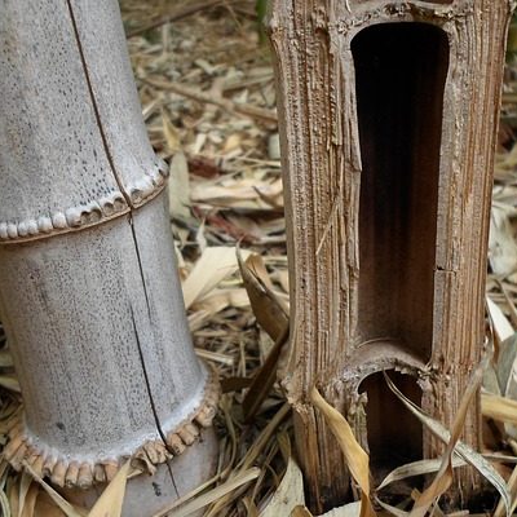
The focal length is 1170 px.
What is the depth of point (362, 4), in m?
0.512
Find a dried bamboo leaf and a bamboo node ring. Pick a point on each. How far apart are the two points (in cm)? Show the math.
Dried bamboo leaf: at (459, 447), depth ≈ 56.5 cm
Bamboo node ring: at (110, 464), depth ≈ 60.8 cm
Offset in the image plane ≈ 17.5 cm
Depth offset = 60.8 - 56.5 = 4.3 cm
Total distance = √(offset in the image plane² + depth offset²) = √(17.5² + 4.3²) = 18.0 cm
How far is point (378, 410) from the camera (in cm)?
64.4
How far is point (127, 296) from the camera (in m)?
0.588
